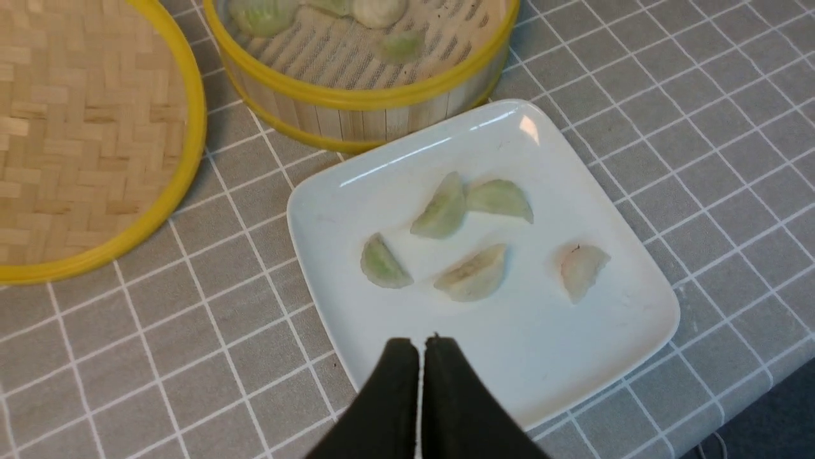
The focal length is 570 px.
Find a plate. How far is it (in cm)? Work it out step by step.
Location: (550, 349)
Opposite edges: (416, 133), (550, 417)
Size in pixels = sqrt((550 - 416)^2 + (417 - 133)^2) = 314 px
Actual size: about 23.6 cm
Distance = focal length * actual size / size in pixels = 570 * 23.6 / 314 = 42.8 cm
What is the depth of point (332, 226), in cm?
44.1
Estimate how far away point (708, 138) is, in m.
0.499
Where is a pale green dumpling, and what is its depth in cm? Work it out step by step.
Location: (437, 224)
Opposite edges: (427, 237), (463, 185)
Size in pixels = sqrt((463 - 427)^2 + (237 - 185)^2) = 63 px
Actual size: about 4.8 cm
Distance = focal length * actual size / size in pixels = 570 * 4.8 / 63 = 43.4 cm
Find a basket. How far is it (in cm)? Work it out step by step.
Location: (323, 112)
Opposite edges: (228, 76), (499, 76)
Size in pixels = 499 - 228 = 271 px
Actual size: about 22.6 cm
Distance = focal length * actual size / size in pixels = 570 * 22.6 / 271 = 47.5 cm
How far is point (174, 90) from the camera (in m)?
0.460
